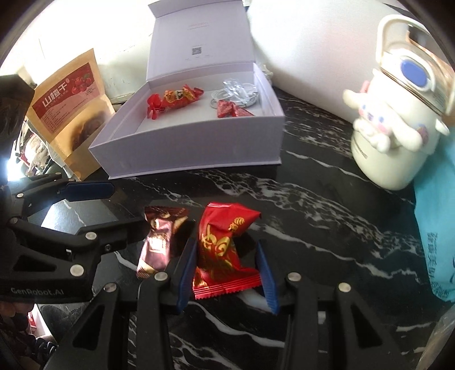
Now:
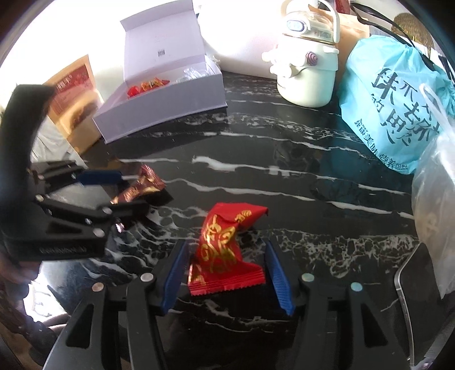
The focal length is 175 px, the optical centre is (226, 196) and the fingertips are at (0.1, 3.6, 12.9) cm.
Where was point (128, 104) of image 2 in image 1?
[137, 138]
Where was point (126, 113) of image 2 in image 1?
[133, 149]
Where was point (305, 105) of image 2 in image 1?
[381, 185]
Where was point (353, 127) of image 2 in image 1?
[422, 234]
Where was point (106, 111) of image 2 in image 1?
[105, 143]
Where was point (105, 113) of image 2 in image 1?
[105, 145]
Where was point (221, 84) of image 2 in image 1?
[277, 131]
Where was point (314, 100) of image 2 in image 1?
[394, 184]
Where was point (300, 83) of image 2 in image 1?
[390, 161]
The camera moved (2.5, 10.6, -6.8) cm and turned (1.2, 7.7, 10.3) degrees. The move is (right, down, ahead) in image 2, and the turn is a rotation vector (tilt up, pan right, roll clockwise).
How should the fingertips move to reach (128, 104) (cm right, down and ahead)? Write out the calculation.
Same point in image 1: (137, 138)
Lens distortion: too large to triangulate
Depth ≈ 20.9 cm
Right of the camera ≈ -14.9 cm
Down from the camera ≈ -14.1 cm
Offset = (right, down, depth) - fingertips = (-14.9, -14.1, 20.9) - (0.1, 3.6, 12.9) = (-15.0, -17.7, 8.0) cm
Is that point where the fingertips would close? no
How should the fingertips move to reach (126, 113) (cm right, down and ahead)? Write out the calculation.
Same point in image 1: (133, 149)
Lens distortion: too large to triangulate
Depth ≈ 22.0 cm
Right of the camera ≈ -15.8 cm
Down from the camera ≈ -13.1 cm
Offset = (right, down, depth) - fingertips = (-15.8, -13.1, 22.0) - (0.1, 3.6, 12.9) = (-15.9, -16.7, 9.1) cm
Is that point where the fingertips would close? no
